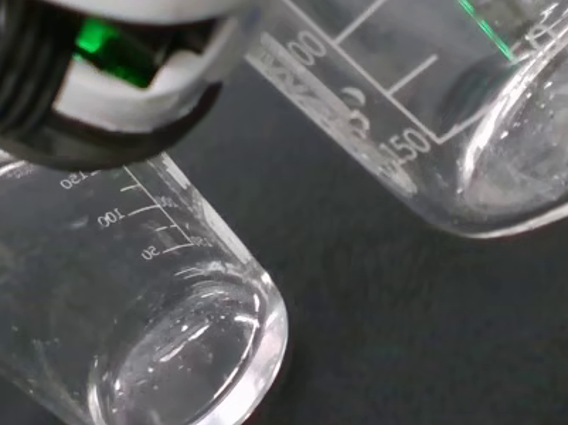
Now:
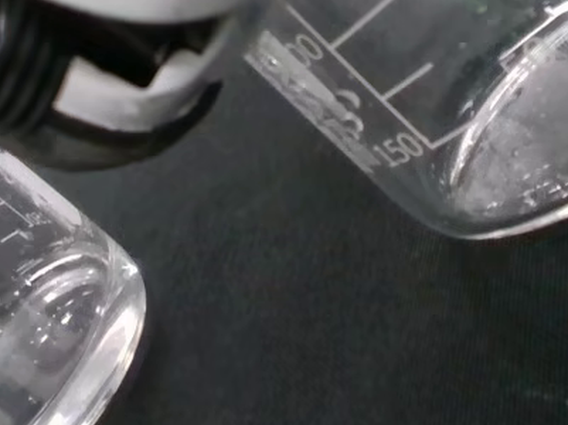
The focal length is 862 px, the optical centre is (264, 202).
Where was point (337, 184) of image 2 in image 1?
[455, 252]
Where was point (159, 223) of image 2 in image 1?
[288, 251]
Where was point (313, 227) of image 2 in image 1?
[435, 284]
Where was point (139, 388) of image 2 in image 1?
[286, 391]
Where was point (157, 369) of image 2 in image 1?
[301, 377]
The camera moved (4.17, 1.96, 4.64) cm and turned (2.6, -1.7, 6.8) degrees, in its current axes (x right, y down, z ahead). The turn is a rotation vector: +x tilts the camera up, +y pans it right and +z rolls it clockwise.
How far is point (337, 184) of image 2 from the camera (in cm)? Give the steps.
Same point in image 1: (455, 252)
Lens distortion: small
Corrected for the turn = (455, 252) rotated by (-2.6, 1.7, -6.8) degrees = (490, 267)
Parallax in x = 490 - 337 = 153 px
Pixels from centre = 490 - 264 = 226 px
Depth = (focal length * move right - pixels from centre * move ahead) / parallax = (862 * 4.17 - 226 * 4.64) / 153 = (3594.54 - 1048.64) / 153 = 2545.9 / 153 = 16.6 cm
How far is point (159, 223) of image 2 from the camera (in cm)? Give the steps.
Same point in image 1: (288, 251)
Lens distortion: small
Corrected for the turn = (288, 251) rotated by (-2.6, 1.7, -6.8) degrees = (322, 286)
Parallax in x = 322 - 159 = 163 px
Pixels from centre = 322 - 264 = 58 px
Depth = (focal length * move right - pixels from centre * move ahead) / parallax = (862 * 4.17 - 58 * 4.64) / 163 = (3594.54 - 269.12) / 163 = 3325.42 / 163 = 20.4 cm
